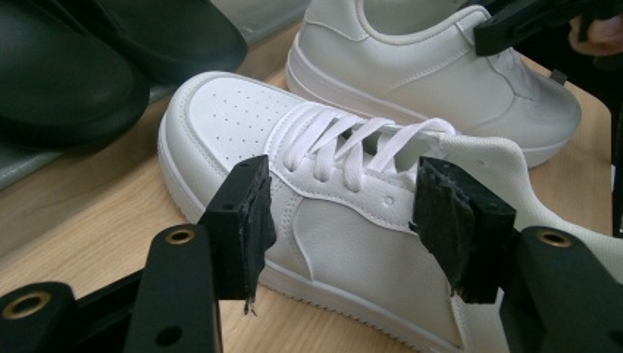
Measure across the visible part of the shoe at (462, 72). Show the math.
Real size ~ 24.7 cm
Endpoints: (303, 25), (578, 107)
Size in the image = sqrt((578 - 303)**2 + (107 - 25)**2) = 287 px
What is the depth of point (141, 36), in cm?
22.2
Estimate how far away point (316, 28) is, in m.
0.243
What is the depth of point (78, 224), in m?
0.179
